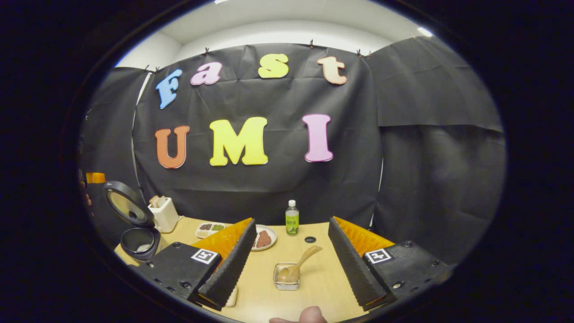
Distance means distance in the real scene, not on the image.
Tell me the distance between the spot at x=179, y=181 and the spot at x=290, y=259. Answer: 83.0cm
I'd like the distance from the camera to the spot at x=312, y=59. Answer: 76.3cm
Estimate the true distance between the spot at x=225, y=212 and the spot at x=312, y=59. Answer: 134.0cm
